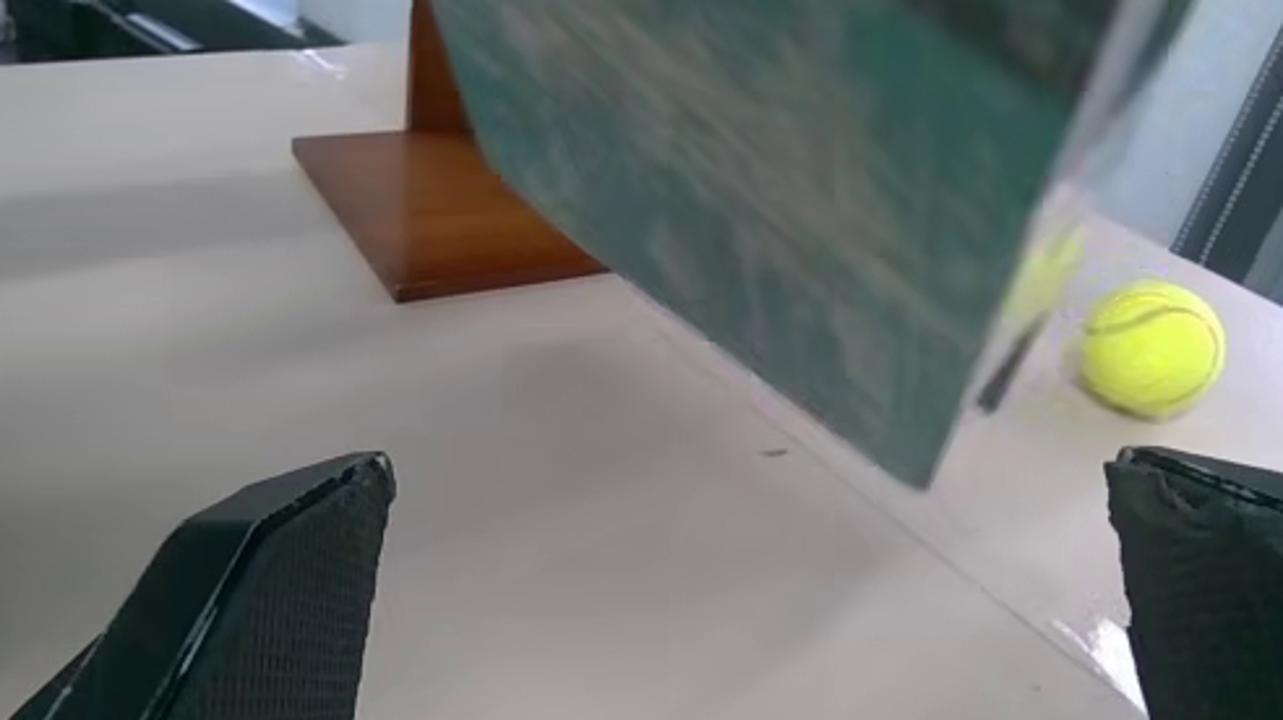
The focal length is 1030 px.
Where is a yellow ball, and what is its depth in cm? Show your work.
Position in the image: (1151, 350)
Opposite edges: (1090, 318), (1214, 380)
Apparent size = sqrt((1214 - 1090)^2 + (380 - 318)^2) = 139 px
True size ≈ 5.9 cm
Distance from the camera = focal length * true size / apparent size = 1030 * 5.9 / 139 = 43.7 cm
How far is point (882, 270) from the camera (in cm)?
20.4
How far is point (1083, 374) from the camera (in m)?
0.488
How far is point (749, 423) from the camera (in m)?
0.417
